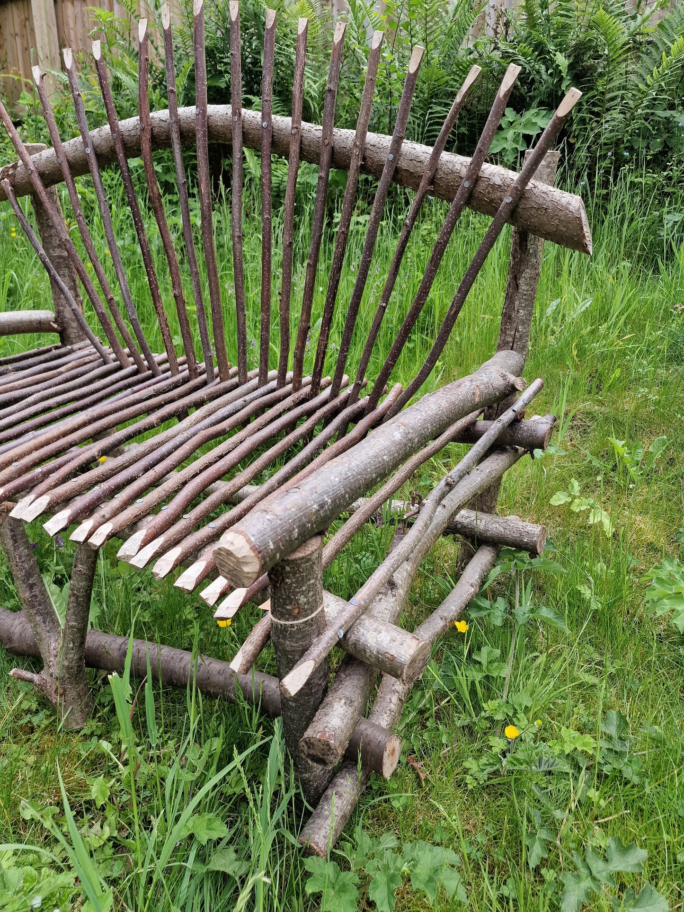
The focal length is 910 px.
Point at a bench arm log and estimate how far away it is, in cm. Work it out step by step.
Pixel: (356, 473)
Edge pixels: (219, 568), (520, 358)
Apparent span = √((520 - 219)² + (568 - 358)²) = 367 px
Real span ≈ 43.9 cm
Distance = focal length × real span / apparent span = 910 × 43.9 / 367 = 108.9 cm
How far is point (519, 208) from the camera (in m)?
1.36
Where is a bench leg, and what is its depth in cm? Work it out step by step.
Pixel: (292, 647)
Edge pixels: (297, 548), (308, 800)
Apparent span = √((308 - 297)² + (800 - 548)²) = 252 px
Real span ≈ 31.9 cm
Distance = focal length × real span / apparent span = 910 × 31.9 / 252 = 115.2 cm
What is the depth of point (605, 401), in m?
2.29
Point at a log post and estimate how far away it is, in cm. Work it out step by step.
Pixel: (520, 306)
Edge pixels: (484, 511), (549, 153)
Apparent span = √((549 - 484)² + (511 - 153)²) = 364 px
Real span ≈ 61.2 cm
Distance = focal length × real span / apparent span = 910 × 61.2 / 364 = 153.0 cm
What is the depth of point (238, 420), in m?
1.51
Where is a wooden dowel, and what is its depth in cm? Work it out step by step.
Pixel: (267, 198)
Edge pixels: (262, 384), (267, 9)
Apparent span = √((267 - 262)² + (384 - 9)²) = 375 px
Real span ≈ 65.4 cm
Distance = focal length × real span / apparent span = 910 × 65.4 / 375 = 158.7 cm
